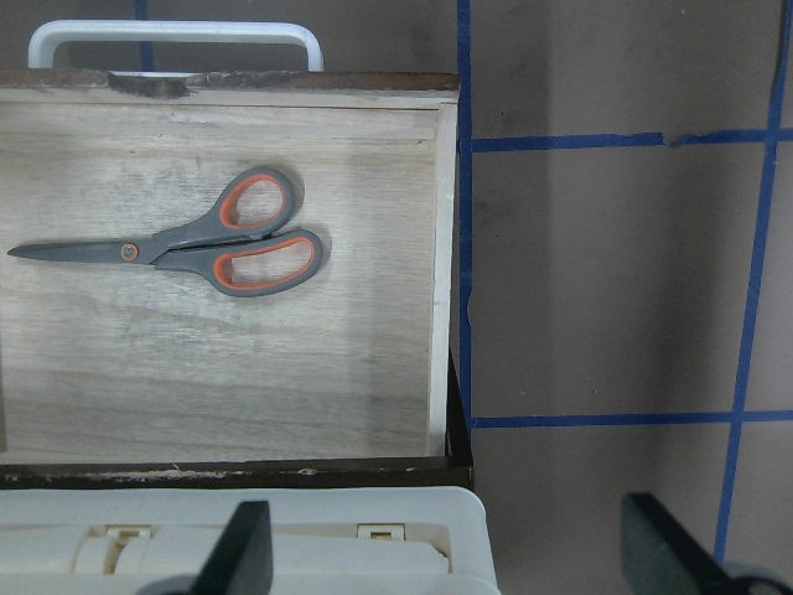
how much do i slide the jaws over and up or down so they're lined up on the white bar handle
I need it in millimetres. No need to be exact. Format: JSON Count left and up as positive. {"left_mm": 206, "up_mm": 188}
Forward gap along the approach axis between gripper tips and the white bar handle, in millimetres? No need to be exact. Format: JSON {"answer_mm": 177}
